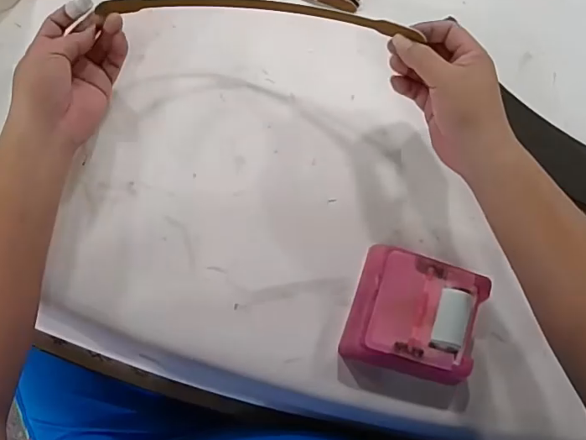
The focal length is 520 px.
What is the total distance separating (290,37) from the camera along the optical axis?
1.673ft

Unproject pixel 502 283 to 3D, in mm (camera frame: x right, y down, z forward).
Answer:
(199, 65, 459)

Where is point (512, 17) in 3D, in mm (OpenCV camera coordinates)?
(279, -239, 563)

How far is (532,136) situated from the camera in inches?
20.38

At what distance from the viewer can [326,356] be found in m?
0.421

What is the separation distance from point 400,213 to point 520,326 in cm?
16.3

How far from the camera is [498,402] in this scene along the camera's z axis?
0.431 metres

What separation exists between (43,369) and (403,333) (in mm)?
364

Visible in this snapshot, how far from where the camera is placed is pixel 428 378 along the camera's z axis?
0.408m

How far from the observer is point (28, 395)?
47.7 cm

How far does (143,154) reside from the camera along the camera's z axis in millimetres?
445

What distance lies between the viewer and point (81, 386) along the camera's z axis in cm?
48.9

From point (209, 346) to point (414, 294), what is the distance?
17.2 cm

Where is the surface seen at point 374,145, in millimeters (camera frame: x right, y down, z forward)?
(79, -70, 487)

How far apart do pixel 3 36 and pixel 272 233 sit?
1.130ft

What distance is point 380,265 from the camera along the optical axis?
1.377 feet
